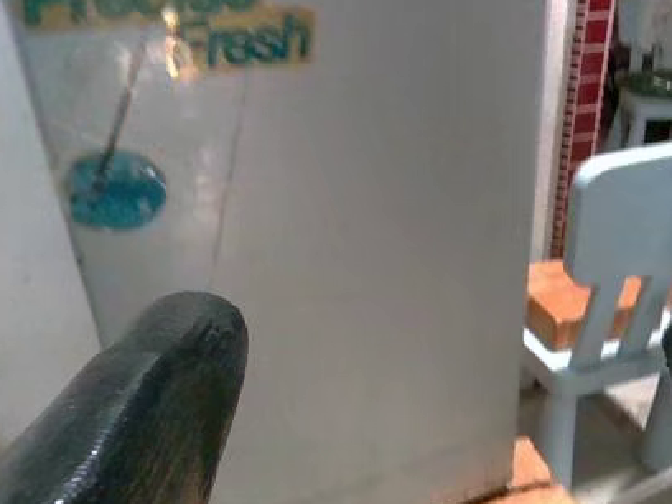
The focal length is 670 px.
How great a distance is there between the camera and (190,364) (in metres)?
0.081

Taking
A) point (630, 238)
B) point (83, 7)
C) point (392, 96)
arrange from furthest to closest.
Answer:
1. point (630, 238)
2. point (392, 96)
3. point (83, 7)

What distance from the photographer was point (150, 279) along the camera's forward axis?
58.3cm

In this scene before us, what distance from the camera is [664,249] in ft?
2.830

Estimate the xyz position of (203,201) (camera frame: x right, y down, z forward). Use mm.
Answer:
(-109, -41, 573)

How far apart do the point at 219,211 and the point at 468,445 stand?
438 millimetres

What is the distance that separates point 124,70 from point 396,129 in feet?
0.750

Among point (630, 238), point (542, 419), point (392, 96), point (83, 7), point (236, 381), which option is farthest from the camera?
point (542, 419)

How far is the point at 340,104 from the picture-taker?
0.580 m

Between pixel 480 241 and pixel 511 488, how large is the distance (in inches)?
15.23

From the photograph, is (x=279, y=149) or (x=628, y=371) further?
(x=628, y=371)

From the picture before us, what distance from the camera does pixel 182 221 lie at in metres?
0.574

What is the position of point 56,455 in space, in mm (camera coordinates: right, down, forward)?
(-26, 19, 64)

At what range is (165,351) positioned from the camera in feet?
0.257

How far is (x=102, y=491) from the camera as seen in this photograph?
6.2 centimetres

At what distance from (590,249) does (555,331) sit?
0.188m

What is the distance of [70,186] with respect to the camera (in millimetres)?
540

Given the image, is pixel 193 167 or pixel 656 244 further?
pixel 656 244

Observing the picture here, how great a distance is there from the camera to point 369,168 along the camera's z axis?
61.1cm

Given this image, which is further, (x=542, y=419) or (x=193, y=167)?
(x=542, y=419)

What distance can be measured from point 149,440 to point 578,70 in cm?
110.8

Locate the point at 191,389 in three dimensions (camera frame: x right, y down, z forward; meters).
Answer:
(-0.017, 0.017, 0.081)

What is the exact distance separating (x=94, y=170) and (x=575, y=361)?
0.707m
